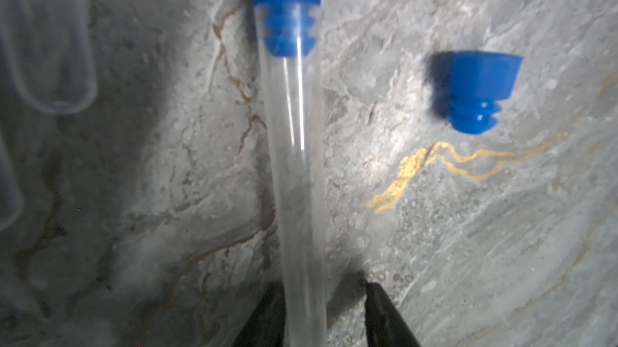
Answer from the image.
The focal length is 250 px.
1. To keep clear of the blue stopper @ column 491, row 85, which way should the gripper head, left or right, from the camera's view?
Left.
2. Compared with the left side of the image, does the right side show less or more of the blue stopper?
More.
